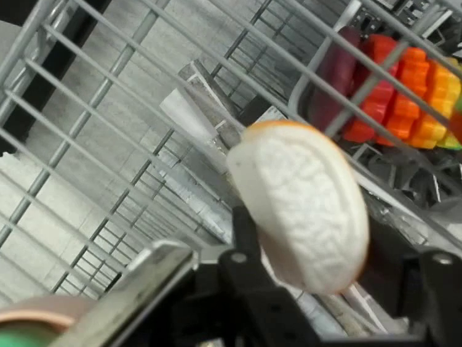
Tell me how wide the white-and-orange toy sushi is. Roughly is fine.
4 centimeters
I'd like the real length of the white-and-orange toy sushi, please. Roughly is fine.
6 centimeters
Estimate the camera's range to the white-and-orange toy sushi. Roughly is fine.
15 centimeters
